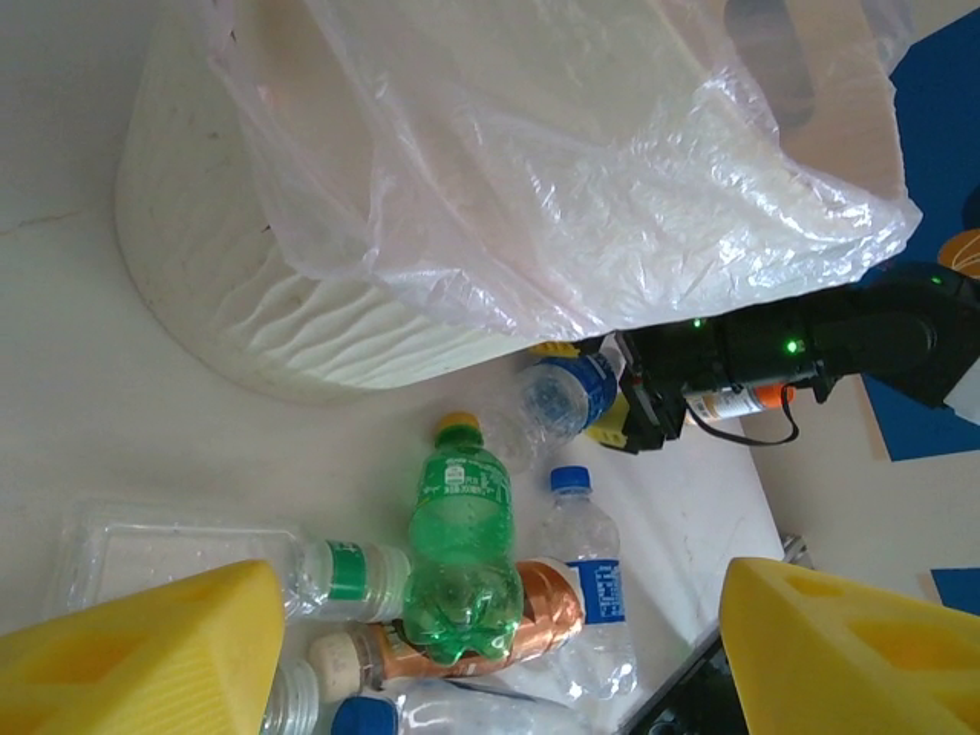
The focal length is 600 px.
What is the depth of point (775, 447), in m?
0.761
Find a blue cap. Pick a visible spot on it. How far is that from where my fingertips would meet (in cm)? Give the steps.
Where the fingertips would meet: at (500, 590), depth ≈ 9.4 cm
Blue cap: at (570, 481), depth ≈ 45.5 cm
Ahead = object depth − fingertip depth = 45.5 − 9.4 = 36.1 cm
Right of the fingertips ≈ 5.8 cm
Down from the fingertips ≈ 5.2 cm
Distance = √(ahead² + right² + down²) = √(36.1² + 5.8² + 5.2²) = 36.9 cm
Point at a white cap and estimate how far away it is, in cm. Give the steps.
Location: (334, 659)
Edges: (326, 635), (346, 696)
Apparent span = √((346 − 326)² + (696 − 635)²) = 64 px
Actual span ≈ 3.1 cm
Distance from the camera = focal length × actual span ÷ apparent span = 600 × 3.1 ÷ 64 = 29.1 cm
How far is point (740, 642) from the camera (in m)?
0.088
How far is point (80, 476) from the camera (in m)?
0.278
